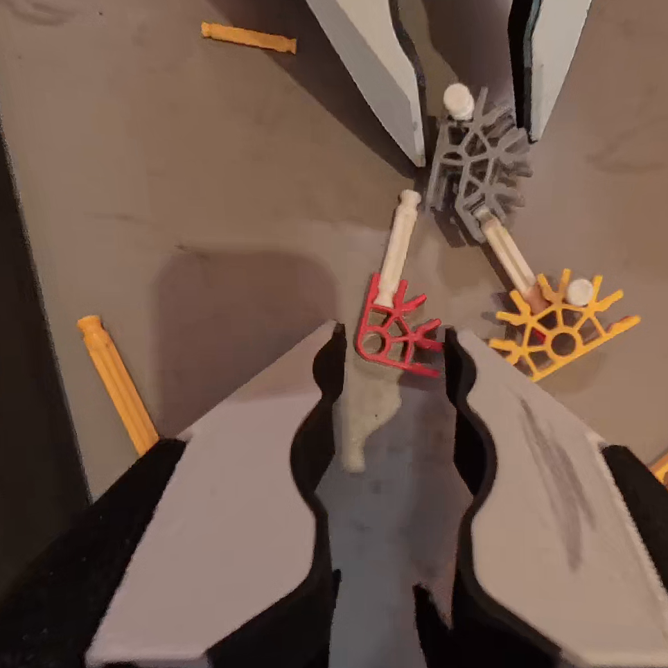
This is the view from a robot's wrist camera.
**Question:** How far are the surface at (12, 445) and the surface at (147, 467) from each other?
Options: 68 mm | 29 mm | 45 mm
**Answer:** 68 mm

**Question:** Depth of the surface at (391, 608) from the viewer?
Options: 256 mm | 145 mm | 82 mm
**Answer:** 145 mm

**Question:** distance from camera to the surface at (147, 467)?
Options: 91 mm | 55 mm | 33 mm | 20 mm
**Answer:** 91 mm

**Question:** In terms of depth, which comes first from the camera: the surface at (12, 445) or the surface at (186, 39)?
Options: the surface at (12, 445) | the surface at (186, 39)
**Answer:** the surface at (12, 445)

